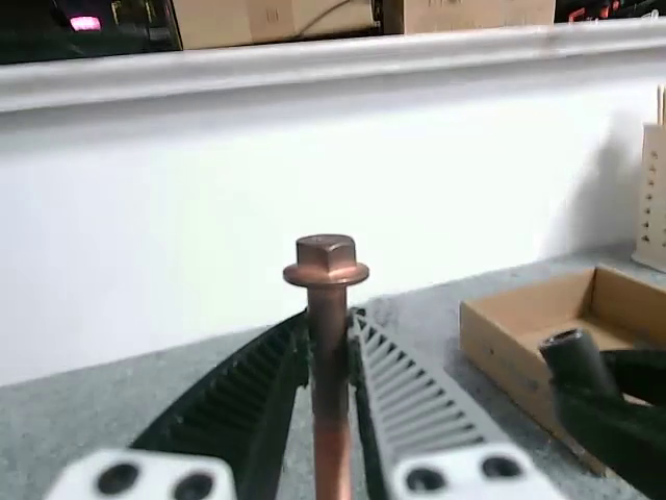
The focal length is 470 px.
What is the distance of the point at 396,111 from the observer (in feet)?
1.545

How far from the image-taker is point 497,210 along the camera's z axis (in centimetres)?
53.8

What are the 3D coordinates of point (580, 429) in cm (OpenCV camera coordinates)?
(7.6, 5.5, 14.6)

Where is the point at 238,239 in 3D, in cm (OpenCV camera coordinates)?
(-9.2, -1.1, 45.8)

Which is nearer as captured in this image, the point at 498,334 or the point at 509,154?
the point at 498,334

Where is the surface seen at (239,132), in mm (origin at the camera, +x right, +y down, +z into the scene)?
(-85, -108, 432)

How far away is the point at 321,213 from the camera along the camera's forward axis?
18.72 inches

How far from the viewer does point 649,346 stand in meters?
0.384

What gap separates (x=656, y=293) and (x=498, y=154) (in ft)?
0.696

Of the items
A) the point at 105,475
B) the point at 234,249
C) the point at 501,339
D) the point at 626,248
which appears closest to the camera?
the point at 105,475

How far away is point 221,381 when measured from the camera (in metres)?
0.097

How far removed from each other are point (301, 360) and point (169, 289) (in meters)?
0.366

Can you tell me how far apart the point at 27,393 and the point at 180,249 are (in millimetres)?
180

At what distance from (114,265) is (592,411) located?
1.316 feet

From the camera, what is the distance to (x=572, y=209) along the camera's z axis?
0.569 meters

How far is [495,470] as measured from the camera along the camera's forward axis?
7.3 cm

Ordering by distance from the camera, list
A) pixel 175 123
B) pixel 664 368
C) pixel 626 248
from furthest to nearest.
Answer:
1. pixel 626 248
2. pixel 175 123
3. pixel 664 368

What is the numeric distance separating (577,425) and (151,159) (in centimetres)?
38.2

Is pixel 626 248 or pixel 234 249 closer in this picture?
pixel 234 249

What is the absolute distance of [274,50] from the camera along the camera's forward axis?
394 millimetres

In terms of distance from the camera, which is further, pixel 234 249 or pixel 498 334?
pixel 234 249

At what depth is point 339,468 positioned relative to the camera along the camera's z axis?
122 mm

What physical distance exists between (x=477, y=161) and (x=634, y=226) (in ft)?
0.839
